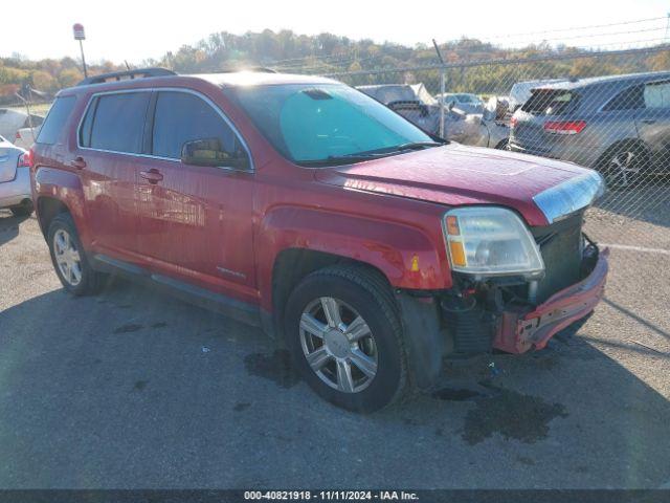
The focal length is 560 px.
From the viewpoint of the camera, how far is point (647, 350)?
3793mm

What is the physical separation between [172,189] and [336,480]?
2.24 metres

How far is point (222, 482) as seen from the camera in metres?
2.71

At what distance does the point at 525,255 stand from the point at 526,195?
305mm

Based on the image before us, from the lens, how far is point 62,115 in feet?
17.2

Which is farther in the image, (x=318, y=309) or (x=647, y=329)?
(x=647, y=329)

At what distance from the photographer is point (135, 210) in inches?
168

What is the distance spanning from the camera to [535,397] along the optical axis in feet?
10.9

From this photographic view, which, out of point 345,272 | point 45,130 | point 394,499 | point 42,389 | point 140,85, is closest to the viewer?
point 394,499

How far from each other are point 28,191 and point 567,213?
8.00 m

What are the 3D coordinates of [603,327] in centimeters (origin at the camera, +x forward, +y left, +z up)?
(418, -199, -56)

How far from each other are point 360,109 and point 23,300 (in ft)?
12.2

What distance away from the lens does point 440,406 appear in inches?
130

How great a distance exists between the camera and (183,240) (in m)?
3.94

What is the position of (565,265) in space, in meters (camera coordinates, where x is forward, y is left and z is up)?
(3.37, -1.38, -0.08)

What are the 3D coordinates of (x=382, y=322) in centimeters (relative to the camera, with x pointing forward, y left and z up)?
(290, -24, -36)

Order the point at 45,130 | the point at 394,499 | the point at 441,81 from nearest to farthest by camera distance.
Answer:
1. the point at 394,499
2. the point at 45,130
3. the point at 441,81

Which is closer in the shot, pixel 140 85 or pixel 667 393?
pixel 667 393

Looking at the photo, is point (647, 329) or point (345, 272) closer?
point (345, 272)

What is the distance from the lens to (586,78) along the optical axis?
8.58 m

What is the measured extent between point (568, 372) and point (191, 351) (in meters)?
2.59

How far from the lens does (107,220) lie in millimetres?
4633

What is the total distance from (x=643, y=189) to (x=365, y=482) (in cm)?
729
